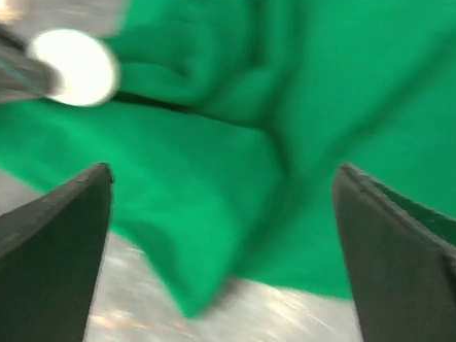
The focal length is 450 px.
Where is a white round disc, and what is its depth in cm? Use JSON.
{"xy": [78, 57], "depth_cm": 22.1}
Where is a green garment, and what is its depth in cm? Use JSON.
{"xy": [342, 34], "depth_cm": 29.5}
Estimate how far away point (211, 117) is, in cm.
29.9
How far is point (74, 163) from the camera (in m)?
0.264
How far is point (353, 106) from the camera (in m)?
0.278
